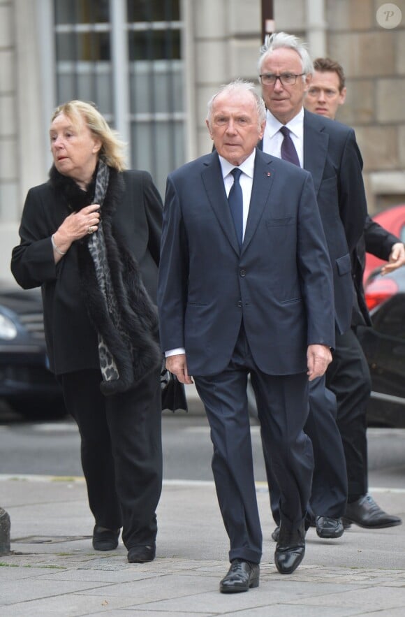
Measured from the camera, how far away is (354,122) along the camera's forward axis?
31.9m

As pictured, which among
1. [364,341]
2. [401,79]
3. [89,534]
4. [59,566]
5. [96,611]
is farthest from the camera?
[401,79]

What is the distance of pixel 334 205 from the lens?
38.6 feet

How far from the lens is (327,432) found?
38.3 feet

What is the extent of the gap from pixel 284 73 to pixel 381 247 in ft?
5.73

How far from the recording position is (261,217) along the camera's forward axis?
32.0ft

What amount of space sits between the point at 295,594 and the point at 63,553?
2.30 m

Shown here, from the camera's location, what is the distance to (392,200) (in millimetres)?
32007

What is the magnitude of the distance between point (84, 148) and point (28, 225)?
0.43m

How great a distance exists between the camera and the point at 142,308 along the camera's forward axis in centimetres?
1111

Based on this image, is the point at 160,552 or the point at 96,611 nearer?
the point at 96,611

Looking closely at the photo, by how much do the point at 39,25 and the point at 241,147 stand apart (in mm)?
24021

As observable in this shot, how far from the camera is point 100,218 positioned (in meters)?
11.2

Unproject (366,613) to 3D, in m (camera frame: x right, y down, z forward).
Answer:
(0.51, 0.94, 8.44)

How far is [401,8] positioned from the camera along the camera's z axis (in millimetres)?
32338

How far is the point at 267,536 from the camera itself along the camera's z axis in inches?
477

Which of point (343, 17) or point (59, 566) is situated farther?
point (343, 17)

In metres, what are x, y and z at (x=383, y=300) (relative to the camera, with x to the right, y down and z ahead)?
(1.06, -0.05, 16.12)

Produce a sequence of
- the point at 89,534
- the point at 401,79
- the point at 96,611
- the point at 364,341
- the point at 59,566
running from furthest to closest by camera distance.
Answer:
the point at 401,79 > the point at 364,341 > the point at 89,534 > the point at 59,566 > the point at 96,611

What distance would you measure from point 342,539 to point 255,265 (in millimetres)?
2675

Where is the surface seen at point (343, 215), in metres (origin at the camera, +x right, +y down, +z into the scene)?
(0.62, -0.41, 11.96)

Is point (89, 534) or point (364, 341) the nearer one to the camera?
point (89, 534)

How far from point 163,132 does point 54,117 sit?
75.7 ft
